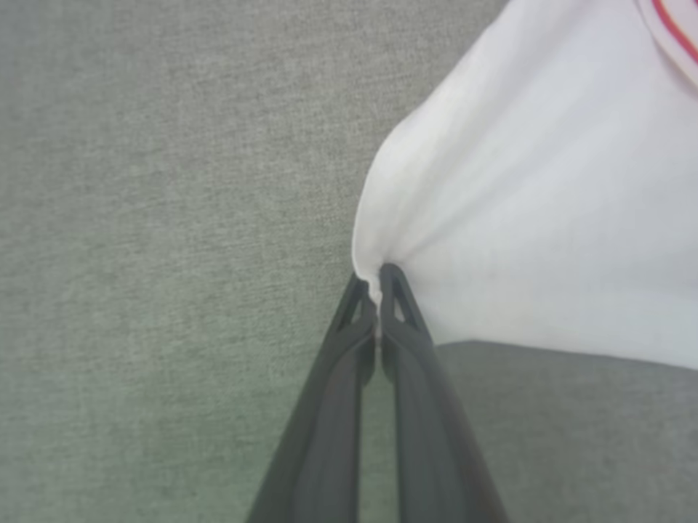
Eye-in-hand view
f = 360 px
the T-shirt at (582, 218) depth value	9.7 cm
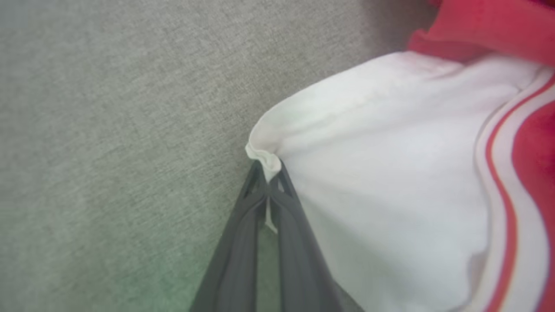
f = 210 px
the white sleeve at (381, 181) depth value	9.6 cm
